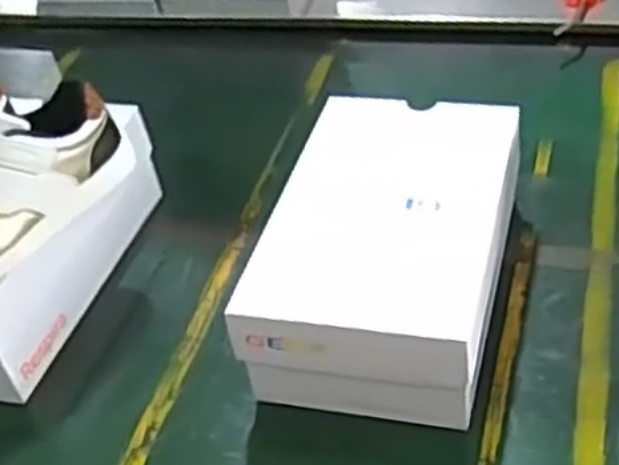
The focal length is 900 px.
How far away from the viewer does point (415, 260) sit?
0.713 m

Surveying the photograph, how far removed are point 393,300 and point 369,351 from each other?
46 millimetres

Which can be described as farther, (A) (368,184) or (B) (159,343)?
(B) (159,343)

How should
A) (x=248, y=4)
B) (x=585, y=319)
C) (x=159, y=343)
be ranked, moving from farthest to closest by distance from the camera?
(x=248, y=4) > (x=159, y=343) > (x=585, y=319)

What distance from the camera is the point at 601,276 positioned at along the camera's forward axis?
824 mm

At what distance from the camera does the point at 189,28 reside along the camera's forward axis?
130.8 centimetres

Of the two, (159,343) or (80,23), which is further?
(80,23)

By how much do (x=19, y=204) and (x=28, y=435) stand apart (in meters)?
0.204

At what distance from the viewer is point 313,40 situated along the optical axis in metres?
1.297

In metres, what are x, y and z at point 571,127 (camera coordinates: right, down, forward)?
(0.297, -0.119, 1.008)

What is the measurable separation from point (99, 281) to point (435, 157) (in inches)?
13.84

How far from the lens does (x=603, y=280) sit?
2.690 ft

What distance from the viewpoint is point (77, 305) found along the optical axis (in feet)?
2.847

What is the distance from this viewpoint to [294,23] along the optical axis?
50.32 inches

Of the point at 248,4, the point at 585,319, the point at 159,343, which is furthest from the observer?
the point at 248,4

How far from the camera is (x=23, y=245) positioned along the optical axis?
766 mm

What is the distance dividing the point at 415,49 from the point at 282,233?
0.502 metres

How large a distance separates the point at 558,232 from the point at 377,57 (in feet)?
1.320

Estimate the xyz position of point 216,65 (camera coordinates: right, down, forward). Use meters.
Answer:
(-0.132, -0.238, 1.319)

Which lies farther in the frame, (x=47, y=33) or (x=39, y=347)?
(x=47, y=33)

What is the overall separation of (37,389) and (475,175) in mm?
430

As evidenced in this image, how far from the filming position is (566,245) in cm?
85.9

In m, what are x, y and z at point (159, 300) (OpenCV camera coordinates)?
(-0.152, 0.069, 0.933)
